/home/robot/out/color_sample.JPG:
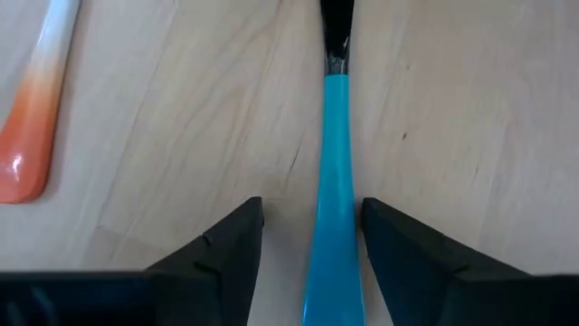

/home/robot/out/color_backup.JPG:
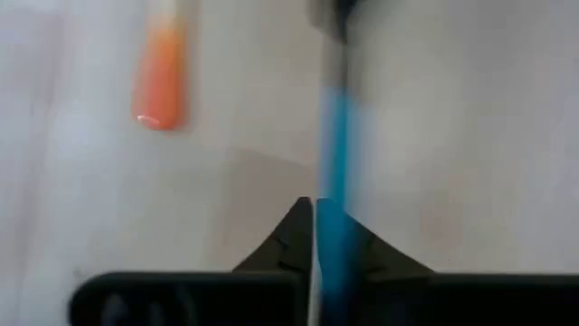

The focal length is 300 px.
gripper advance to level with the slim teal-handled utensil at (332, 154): 2.4 centimeters.
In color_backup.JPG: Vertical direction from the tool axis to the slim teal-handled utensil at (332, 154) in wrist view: Up.
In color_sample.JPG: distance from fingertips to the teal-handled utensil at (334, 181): 1.6 centimeters.
